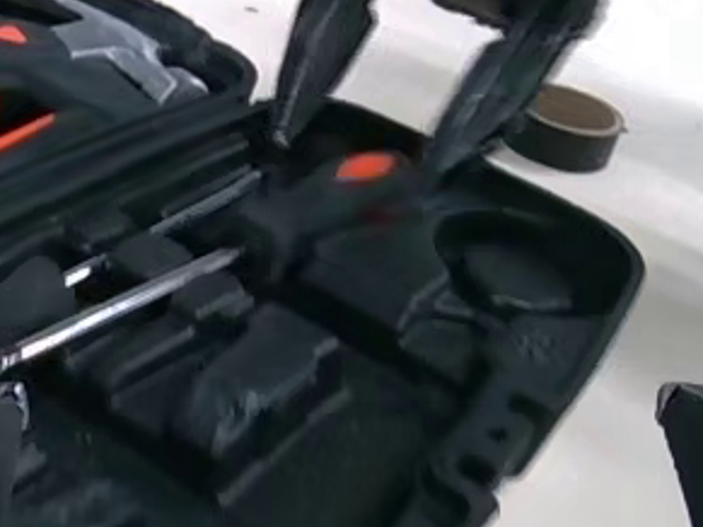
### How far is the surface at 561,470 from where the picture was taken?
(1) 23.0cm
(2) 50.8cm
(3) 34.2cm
1

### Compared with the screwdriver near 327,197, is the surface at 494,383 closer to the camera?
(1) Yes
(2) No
1

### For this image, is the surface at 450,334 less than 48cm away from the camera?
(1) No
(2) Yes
2

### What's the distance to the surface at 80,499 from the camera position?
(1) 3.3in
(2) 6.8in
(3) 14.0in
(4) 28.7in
2

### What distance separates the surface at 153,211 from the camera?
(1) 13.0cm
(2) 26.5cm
2

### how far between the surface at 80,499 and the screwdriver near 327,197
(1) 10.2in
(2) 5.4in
2

